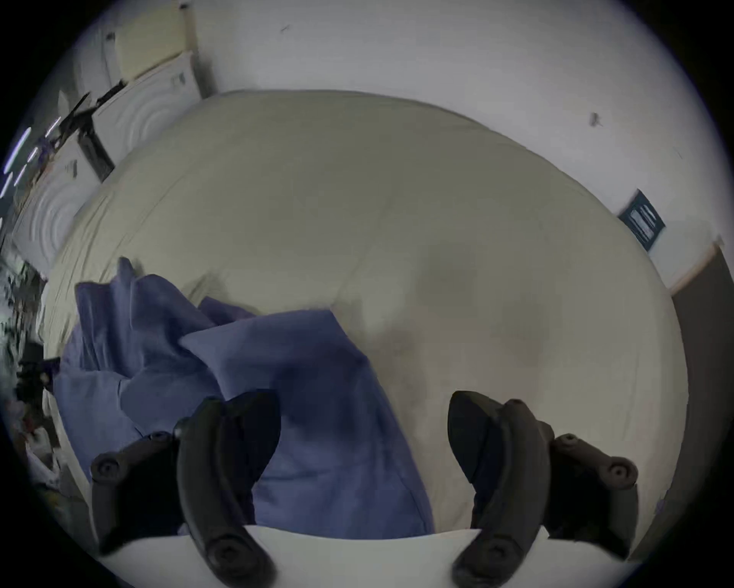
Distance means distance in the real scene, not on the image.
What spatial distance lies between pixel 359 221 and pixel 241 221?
4.45 inches

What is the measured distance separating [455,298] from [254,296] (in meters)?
0.147

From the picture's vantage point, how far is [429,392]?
0.122 meters

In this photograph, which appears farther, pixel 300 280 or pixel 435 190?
pixel 435 190

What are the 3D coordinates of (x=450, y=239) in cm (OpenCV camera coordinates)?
(7.2, -4.7, 17.6)

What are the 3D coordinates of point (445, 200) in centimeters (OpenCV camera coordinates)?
(8.0, -9.5, 20.0)

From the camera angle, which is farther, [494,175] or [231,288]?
[494,175]

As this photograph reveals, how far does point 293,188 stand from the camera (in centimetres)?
19.7

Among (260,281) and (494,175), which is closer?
(260,281)

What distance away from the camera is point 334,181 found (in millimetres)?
204

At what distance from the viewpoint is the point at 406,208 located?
19.0 cm

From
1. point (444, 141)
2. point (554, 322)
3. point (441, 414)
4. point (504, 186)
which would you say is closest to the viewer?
point (441, 414)

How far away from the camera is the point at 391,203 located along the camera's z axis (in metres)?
0.192

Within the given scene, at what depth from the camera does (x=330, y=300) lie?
146 mm

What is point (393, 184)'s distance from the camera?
206 mm

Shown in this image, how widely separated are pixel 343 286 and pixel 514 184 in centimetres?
28.4

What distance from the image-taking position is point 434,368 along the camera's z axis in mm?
128

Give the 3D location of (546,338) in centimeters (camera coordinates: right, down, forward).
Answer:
(14.9, 3.7, 13.8)

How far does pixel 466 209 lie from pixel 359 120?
0.847 ft

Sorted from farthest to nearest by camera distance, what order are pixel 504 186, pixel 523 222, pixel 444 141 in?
pixel 444 141
pixel 504 186
pixel 523 222

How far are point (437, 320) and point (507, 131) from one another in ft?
1.898

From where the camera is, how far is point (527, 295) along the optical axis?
15.5 centimetres
